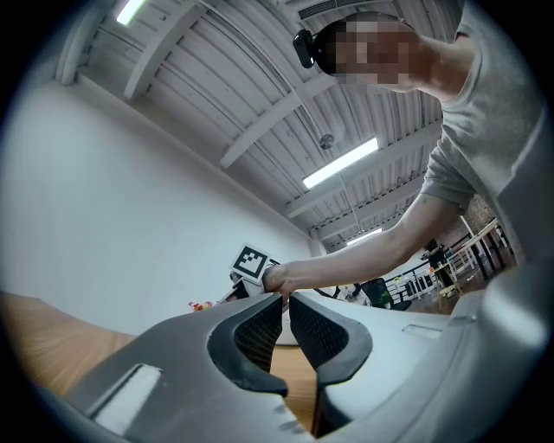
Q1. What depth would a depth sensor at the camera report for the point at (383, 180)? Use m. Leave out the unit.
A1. 2.45

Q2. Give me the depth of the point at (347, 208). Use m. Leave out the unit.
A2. 3.11

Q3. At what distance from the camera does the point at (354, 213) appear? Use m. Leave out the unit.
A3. 2.80

